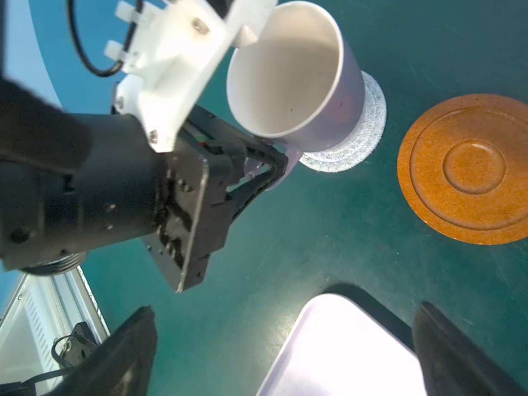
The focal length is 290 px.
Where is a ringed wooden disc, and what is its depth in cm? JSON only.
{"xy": [484, 158], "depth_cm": 22.3}
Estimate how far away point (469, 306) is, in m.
0.214
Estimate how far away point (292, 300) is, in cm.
28.1
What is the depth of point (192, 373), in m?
0.319
